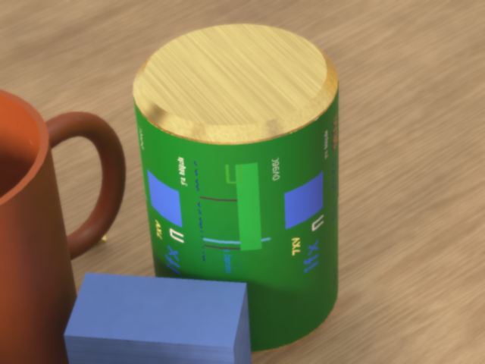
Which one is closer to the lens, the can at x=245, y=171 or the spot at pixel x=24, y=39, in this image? That's the can at x=245, y=171.
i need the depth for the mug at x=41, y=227 I'd estimate 43.9 centimeters.
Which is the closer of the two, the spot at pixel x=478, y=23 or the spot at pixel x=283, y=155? The nearer one is the spot at pixel x=283, y=155.
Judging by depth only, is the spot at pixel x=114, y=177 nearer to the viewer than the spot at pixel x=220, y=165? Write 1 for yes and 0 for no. 0
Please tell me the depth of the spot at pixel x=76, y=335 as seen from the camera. Close to 44.0 centimeters.
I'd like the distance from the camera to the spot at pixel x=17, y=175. It's roughly 49.0 centimeters from the lens.
